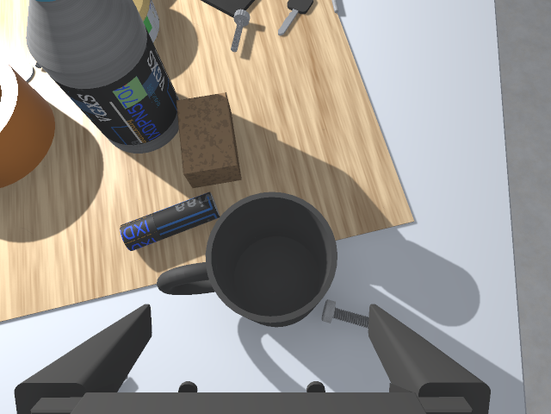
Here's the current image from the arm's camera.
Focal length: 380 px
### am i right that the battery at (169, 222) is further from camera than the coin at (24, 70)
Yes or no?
no

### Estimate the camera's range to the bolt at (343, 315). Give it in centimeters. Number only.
26.4

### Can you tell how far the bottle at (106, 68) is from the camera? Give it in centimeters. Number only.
22.6

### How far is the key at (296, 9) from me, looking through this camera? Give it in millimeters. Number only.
358

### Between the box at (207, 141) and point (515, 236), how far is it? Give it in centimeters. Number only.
117.9

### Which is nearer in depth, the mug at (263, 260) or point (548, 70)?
mug at (263, 260)

